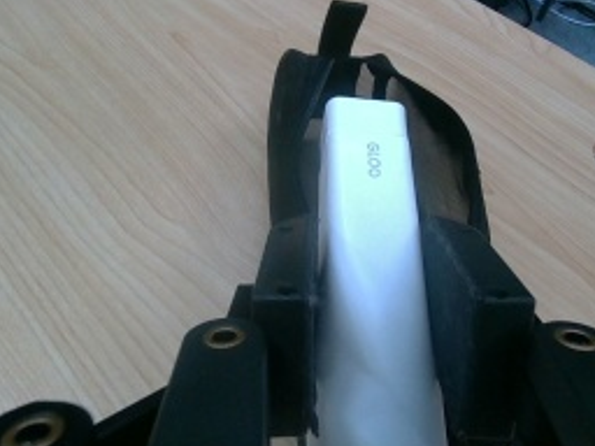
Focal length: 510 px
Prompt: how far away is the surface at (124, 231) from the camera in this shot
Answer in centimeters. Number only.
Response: 25.3

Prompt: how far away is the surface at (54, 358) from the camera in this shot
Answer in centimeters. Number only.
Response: 20.9

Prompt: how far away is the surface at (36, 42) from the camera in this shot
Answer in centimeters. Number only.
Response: 34.7

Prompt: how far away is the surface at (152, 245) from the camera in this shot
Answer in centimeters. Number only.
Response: 24.9

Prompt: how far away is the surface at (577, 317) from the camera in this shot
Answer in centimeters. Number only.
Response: 24.0

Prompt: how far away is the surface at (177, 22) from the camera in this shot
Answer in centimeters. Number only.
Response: 37.7

